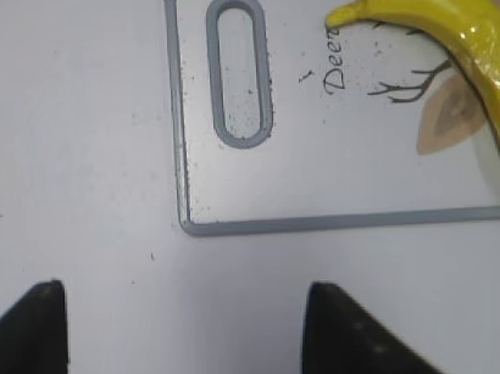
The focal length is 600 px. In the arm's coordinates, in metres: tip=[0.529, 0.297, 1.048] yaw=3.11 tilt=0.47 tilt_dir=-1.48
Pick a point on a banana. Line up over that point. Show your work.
Banana: at (437, 4)
Going straight down, the gripper lands at: (204, 262)
Offset right in the image ≈ 0.145 m
Offset up in the image ≈ 0.165 m
Image right, in the arm's axes = (cos(yaw), sin(yaw)) = (cos(3.11), sin(3.11)) = (-1.000, 0.032)
Image up, in the arm's axes = (-sin(yaw), cos(yaw)) = (-0.032, -1.000)
Move = offset right × image right + offset up × image up = 0.145 × (-1.000, 0.032) + 0.165 × (-0.032, -1.000) = (-0.150, -0.160) m
Target = tip + move = (0.529, 0.297) + (-0.150, -0.160) = (0.379, 0.137) m
Length of the move = √((-0.150)² + (-0.160)²) = 0.219 m
Lined up to begin with (within 0.02 m)? 0.219 ≥ 0.02, so no
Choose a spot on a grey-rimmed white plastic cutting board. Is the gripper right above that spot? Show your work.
Grey-rimmed white plastic cutting board: at (329, 143)
Going straight down, the gripper lands at: (204, 262)
Offset right in the image ≈ 0.084 m
Offset up in the image ≈ 0.082 m
Image right, in the arm's axes = (cos(yaw), sin(yaw)) = (cos(3.11), sin(3.11)) = (-1.000, 0.032)
Image up, in the arm's axes = (-sin(yaw), cos(yaw)) = (-0.032, -1.000)
Move = offset right × image right + offset up × image up = 0.084 × (-1.000, 0.032) + 0.082 × (-0.032, -1.000) = (-0.087, -0.079) m
Target = tip + move = (0.529, 0.297) + (-0.087, -0.079) = (0.442, 0.218) m
Length of the move = √((-0.087)² + (-0.079)²) = 0.118 m
Lined up (within 0.02 m)? 0.118 ≥ 0.02, so no
